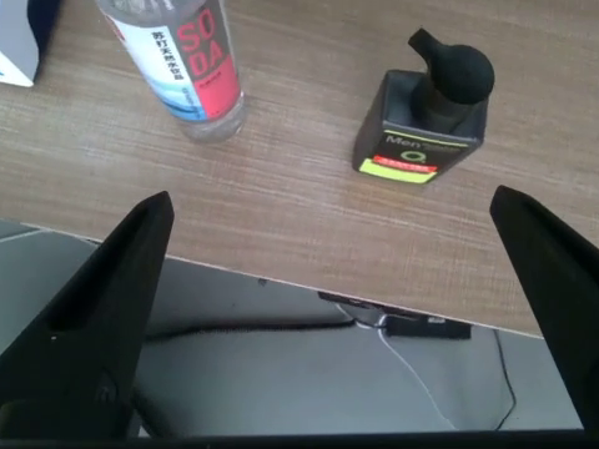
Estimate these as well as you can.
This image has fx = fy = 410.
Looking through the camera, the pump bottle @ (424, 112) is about 21.8 centimeters away.
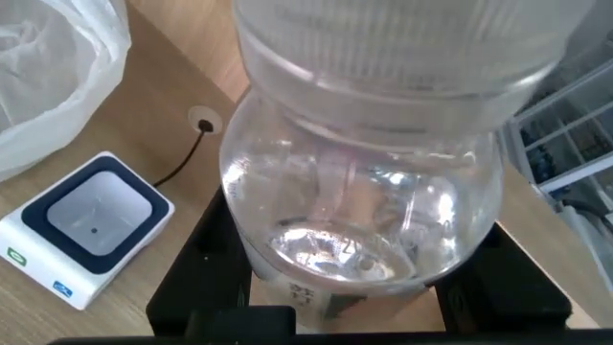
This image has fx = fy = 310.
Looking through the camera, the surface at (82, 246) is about 26.6 centimeters away.
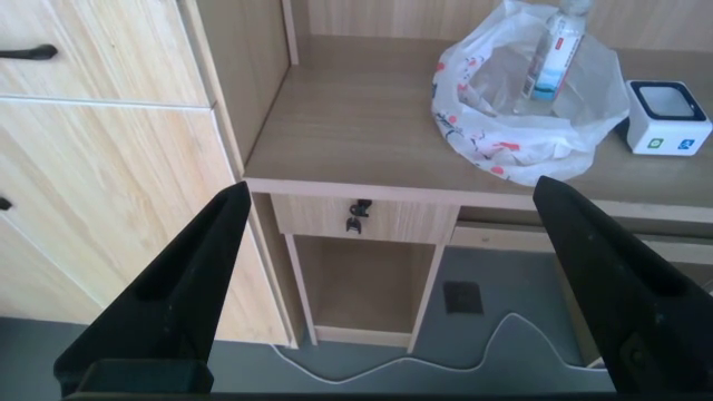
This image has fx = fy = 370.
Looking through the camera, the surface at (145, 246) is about 66.8 centimeters away.
